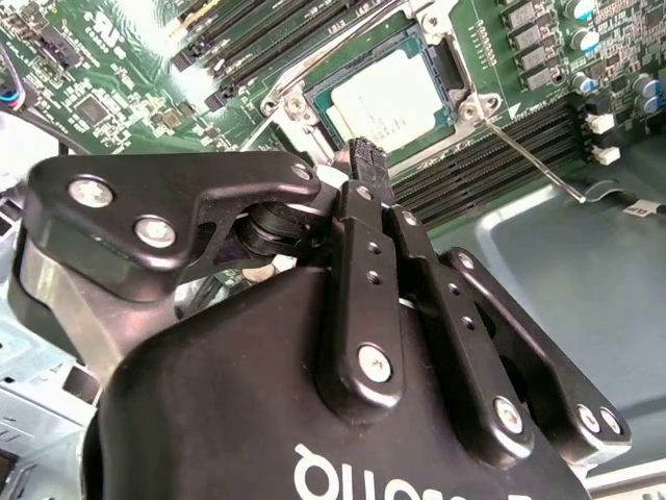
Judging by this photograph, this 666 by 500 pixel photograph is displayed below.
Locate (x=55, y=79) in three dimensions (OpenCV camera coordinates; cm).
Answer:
(-12.9, -7.9, 19.1)

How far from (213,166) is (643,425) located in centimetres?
16.3

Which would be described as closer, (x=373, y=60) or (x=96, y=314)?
(x=96, y=314)

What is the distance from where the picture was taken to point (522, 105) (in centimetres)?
20.8

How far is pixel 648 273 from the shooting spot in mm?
178

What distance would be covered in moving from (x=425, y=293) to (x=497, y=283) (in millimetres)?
37

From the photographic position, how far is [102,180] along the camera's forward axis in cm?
7.7

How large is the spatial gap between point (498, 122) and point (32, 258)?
21.0 centimetres

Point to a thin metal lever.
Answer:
(531, 157)

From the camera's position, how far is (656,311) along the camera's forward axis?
0.166 meters

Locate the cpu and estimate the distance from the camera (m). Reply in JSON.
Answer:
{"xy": [391, 97], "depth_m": 0.195}

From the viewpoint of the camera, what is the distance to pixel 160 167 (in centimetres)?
9.0

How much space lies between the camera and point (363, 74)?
0.189 m

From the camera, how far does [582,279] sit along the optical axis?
0.193 metres

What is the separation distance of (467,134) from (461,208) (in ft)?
0.152

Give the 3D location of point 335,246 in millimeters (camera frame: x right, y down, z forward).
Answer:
(1, -1, 102)

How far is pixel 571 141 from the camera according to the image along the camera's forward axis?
217mm

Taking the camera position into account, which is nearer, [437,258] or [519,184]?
[437,258]

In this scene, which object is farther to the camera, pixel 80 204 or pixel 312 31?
pixel 312 31
